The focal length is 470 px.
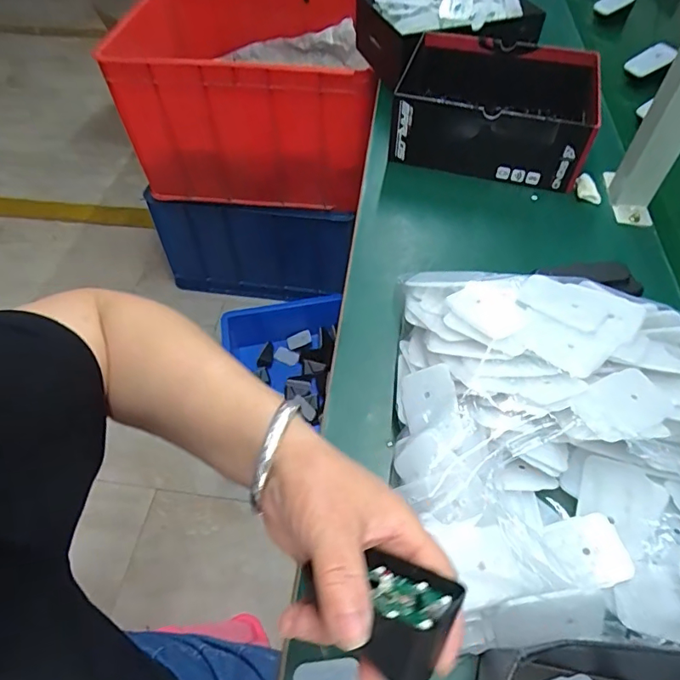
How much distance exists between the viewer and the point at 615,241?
539 mm

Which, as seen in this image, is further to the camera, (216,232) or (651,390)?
(216,232)

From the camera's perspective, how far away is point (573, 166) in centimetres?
54.7

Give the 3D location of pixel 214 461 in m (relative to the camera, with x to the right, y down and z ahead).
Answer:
(-0.076, 0.074, 0.289)

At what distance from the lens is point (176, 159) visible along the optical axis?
3.475ft

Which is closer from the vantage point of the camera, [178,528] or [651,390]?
[651,390]

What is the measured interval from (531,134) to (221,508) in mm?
947

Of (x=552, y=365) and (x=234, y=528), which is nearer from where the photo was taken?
(x=552, y=365)

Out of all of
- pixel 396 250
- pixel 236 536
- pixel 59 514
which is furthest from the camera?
pixel 236 536

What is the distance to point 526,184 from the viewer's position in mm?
580

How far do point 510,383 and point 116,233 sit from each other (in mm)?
1614

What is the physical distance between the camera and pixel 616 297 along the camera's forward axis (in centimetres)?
39.4

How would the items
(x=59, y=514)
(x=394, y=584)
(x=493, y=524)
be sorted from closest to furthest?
(x=394, y=584)
(x=59, y=514)
(x=493, y=524)

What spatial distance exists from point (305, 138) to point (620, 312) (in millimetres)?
835

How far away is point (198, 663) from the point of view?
443mm

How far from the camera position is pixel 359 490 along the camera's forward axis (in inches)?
9.28

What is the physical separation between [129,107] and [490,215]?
0.80 metres

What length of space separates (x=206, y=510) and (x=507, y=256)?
2.832 ft

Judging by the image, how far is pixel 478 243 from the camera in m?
0.57

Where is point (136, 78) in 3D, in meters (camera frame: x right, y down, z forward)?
(-0.386, -0.495, 0.900)

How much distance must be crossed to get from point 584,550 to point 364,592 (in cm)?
21.7

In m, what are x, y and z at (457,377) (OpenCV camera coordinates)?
(0.089, 0.029, 0.359)

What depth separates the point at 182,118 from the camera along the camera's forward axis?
1.00 meters
